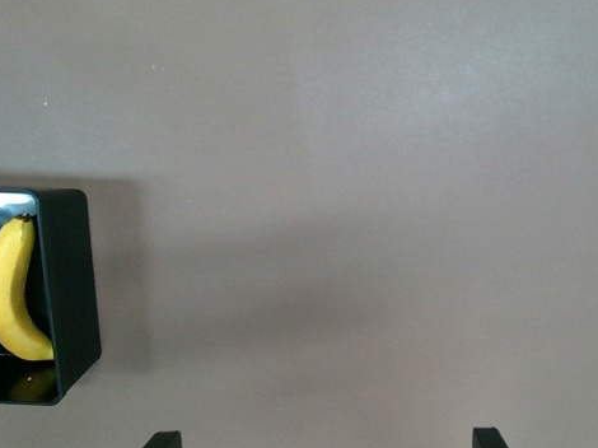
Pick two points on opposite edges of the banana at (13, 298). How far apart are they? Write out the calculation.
Real size ≈ 16.0 cm
Endpoints: (2, 226), (23, 359)
Apparent size = √((23 - 2)² + (359 - 226)²) = 135 px
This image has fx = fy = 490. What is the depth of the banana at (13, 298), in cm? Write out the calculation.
Depth = focal length × real size / apparent size = 490 × 16.0 / 135 = 58.1 cm
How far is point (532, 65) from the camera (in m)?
0.54
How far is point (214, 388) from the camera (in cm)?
64.4
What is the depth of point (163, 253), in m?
0.60
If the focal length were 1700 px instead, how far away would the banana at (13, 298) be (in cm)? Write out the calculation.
Depth = focal length × real size / apparent size = 1700 × 16.0 / 135 = 201.5 cm
